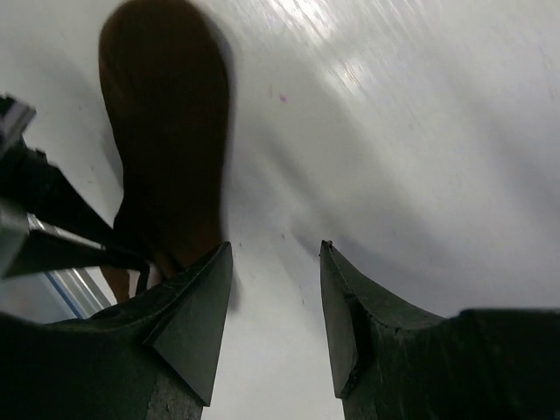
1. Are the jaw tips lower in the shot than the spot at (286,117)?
yes
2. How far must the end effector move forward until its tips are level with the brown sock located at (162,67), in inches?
approximately 3.4 inches
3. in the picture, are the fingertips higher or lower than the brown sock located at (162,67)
lower
